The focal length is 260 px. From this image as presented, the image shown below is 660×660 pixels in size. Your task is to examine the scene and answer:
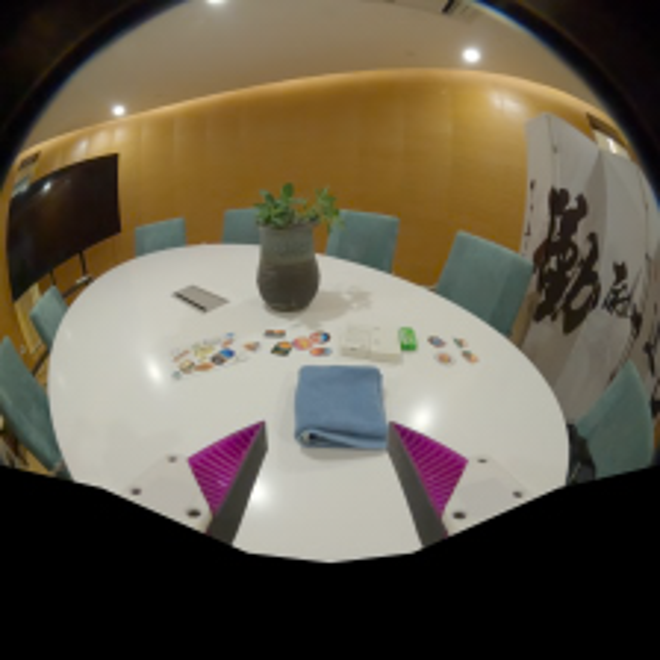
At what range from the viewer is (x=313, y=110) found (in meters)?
2.229

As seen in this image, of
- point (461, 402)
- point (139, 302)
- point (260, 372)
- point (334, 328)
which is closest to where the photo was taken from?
point (461, 402)

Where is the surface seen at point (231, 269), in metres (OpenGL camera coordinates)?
(-0.496, 0.298, -1.204)

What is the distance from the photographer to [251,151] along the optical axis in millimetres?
2623

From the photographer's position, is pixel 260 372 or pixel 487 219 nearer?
pixel 260 372

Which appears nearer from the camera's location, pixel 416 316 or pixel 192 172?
pixel 416 316

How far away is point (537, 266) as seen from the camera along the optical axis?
3.288 ft

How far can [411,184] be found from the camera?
229.5cm

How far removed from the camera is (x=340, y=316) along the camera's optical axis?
2.676 feet

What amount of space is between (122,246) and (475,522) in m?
4.196

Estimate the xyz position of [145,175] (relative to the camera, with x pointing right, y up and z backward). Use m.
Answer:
(-2.537, 2.113, -2.312)

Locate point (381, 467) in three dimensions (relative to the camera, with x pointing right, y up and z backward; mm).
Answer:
(86, -233, -386)

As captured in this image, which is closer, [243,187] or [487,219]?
[487,219]

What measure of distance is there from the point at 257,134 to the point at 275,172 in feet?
2.099

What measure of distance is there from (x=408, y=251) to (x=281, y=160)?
1918 millimetres

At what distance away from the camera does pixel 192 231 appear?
9.884 feet

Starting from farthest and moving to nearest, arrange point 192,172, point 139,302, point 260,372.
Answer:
point 192,172, point 139,302, point 260,372

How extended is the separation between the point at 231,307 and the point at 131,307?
0.503 m

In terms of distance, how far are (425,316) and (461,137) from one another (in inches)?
87.74

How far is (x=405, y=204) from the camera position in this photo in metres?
2.442

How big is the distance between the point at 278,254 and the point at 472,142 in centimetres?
237.5

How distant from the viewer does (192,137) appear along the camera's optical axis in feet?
7.545

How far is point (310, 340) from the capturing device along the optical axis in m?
0.699
